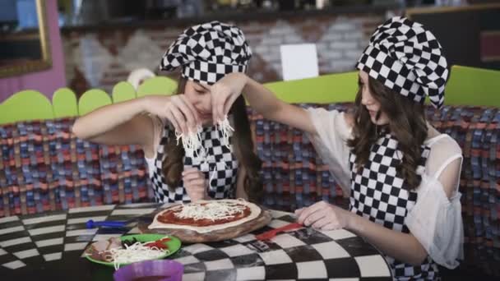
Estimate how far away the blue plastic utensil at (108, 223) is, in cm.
257.7
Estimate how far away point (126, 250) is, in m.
2.375
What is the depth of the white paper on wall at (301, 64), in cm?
398.8
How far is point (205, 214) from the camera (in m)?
2.440
